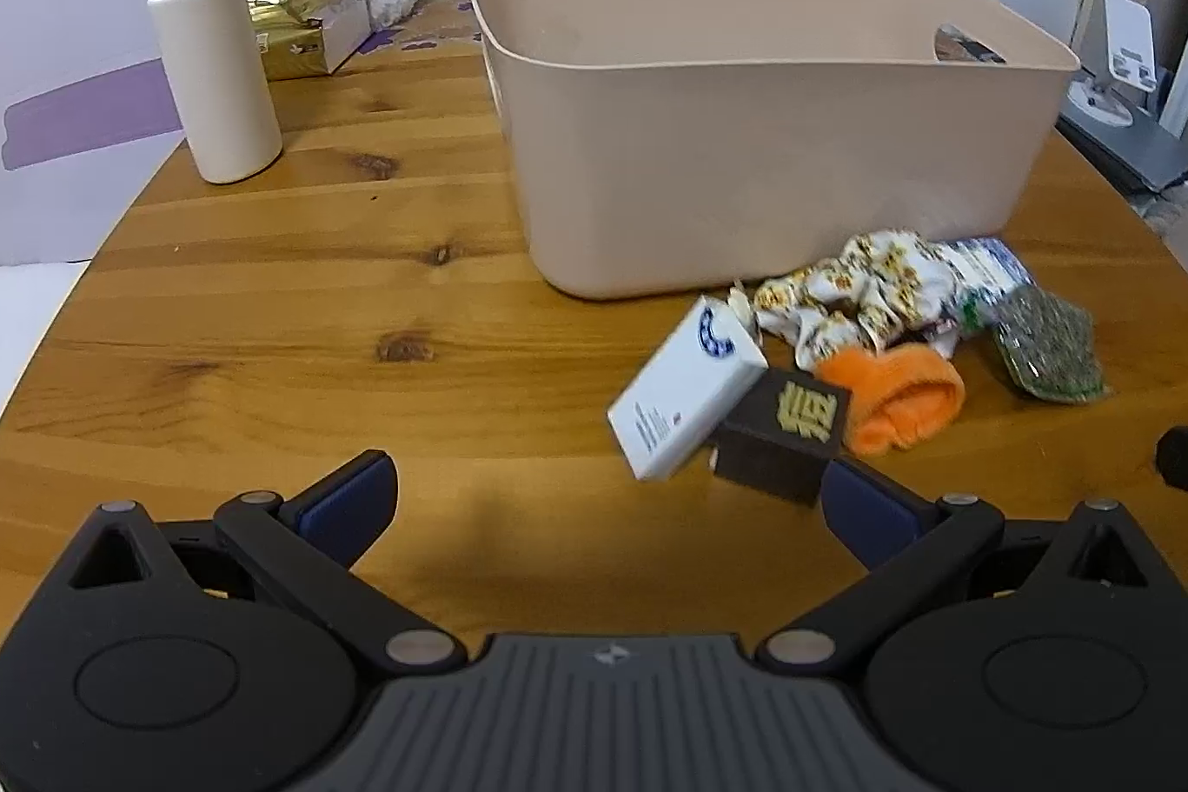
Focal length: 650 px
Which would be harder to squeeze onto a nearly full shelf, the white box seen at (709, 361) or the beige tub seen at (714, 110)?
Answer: the beige tub
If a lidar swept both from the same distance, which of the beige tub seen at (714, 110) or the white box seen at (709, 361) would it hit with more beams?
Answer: the beige tub
